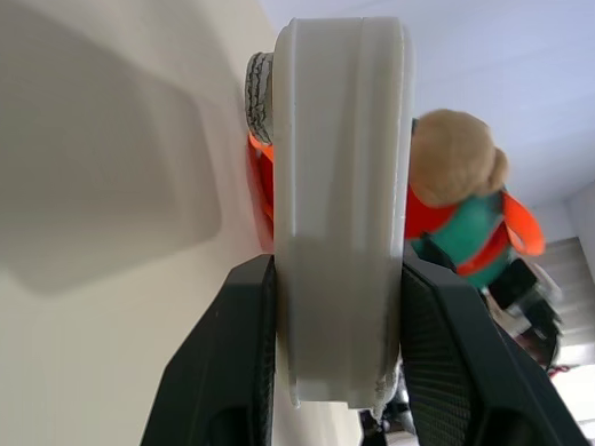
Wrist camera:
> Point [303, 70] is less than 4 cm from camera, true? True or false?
false
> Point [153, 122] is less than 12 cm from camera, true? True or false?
false
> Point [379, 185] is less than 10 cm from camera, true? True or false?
true
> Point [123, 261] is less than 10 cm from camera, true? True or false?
false
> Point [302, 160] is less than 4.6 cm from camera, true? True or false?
false
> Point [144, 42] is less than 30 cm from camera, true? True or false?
true
